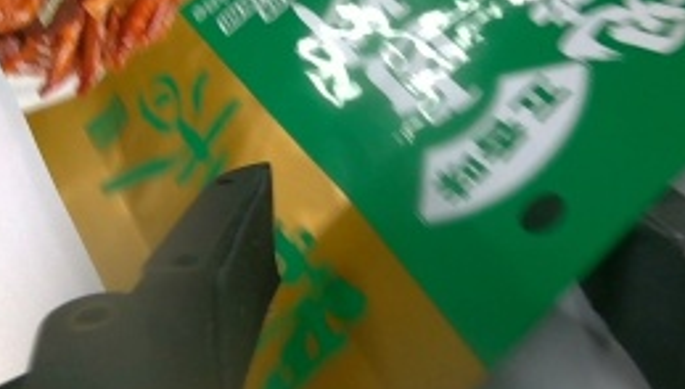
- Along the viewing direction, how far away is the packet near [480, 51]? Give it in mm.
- Somewhere near 122 millimeters.
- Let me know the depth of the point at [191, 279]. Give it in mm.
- 71 millimeters from the camera.
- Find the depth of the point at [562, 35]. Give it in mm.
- Depth: 116 millimeters.
